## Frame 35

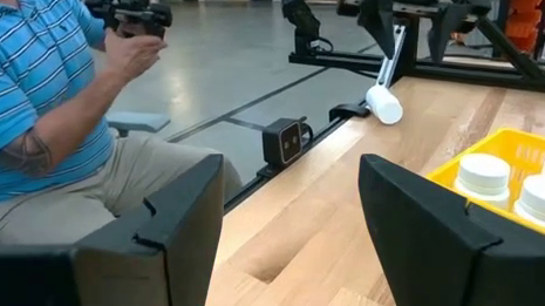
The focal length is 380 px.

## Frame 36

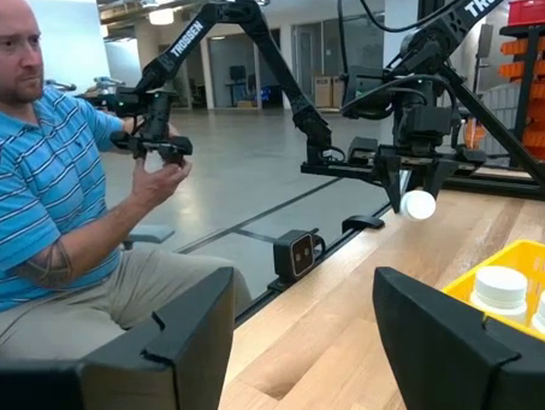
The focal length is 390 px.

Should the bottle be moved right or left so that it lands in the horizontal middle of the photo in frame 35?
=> left
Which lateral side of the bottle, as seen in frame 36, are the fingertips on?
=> left
